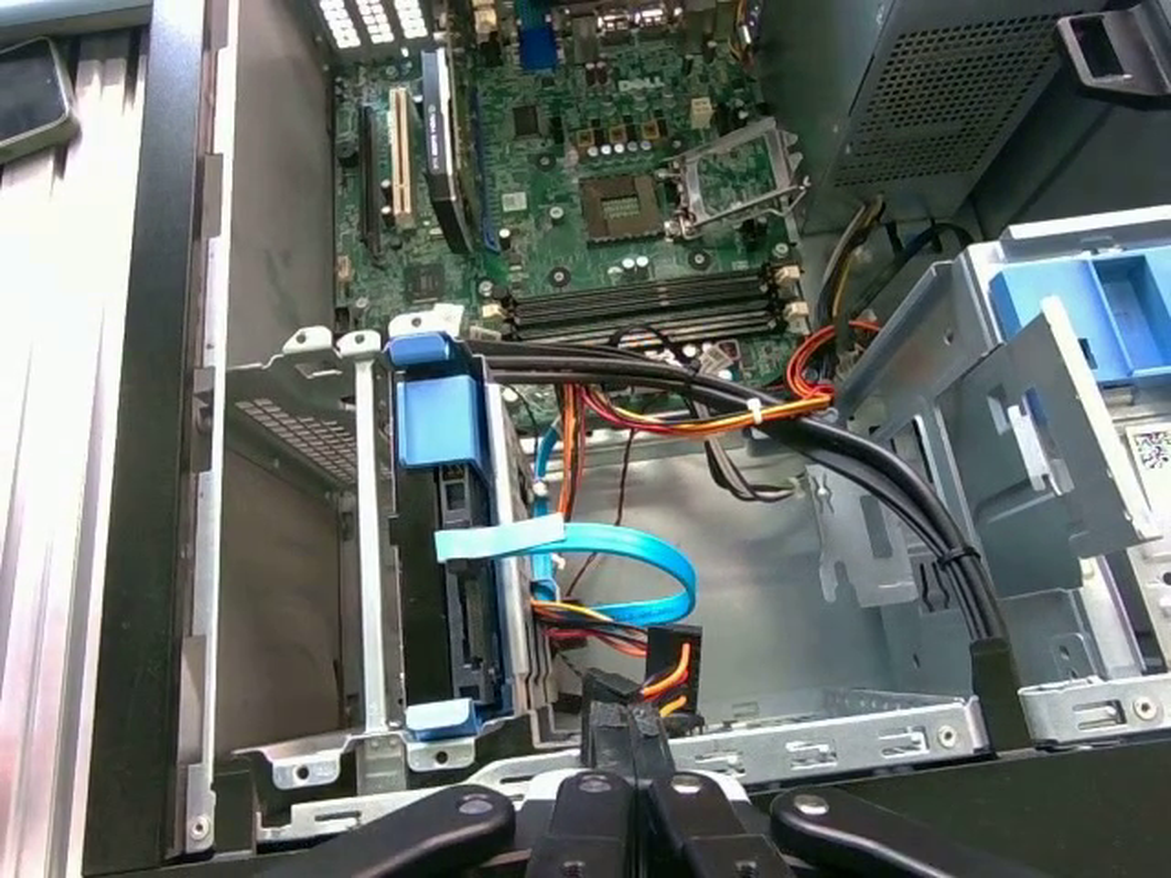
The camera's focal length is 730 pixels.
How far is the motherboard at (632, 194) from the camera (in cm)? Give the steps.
True size ~ 25.4 cm
Edge pixels: (335, 194), (798, 194)
Size in pixels = 798 - 335 = 463 px
Depth = focal length * true size / size in pixels = 730 * 25.4 / 463 = 40.0 cm
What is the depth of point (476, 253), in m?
0.38
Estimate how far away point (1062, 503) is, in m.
0.19
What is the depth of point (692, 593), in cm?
21.5
